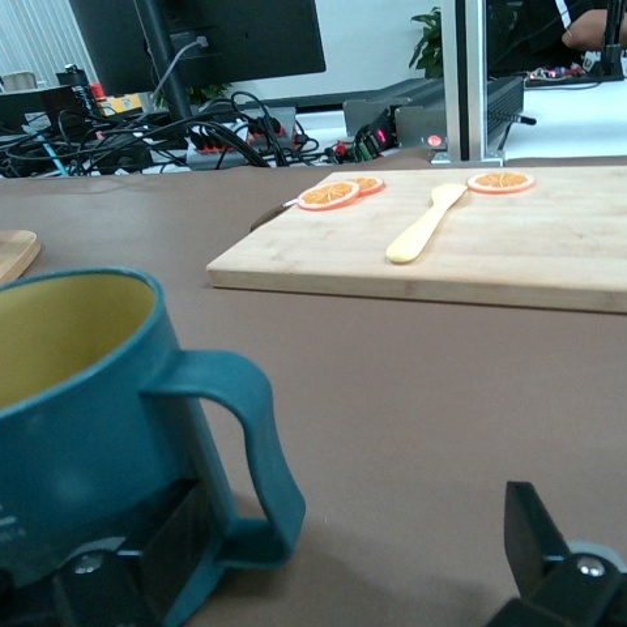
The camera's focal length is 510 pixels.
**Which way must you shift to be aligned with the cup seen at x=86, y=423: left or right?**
left

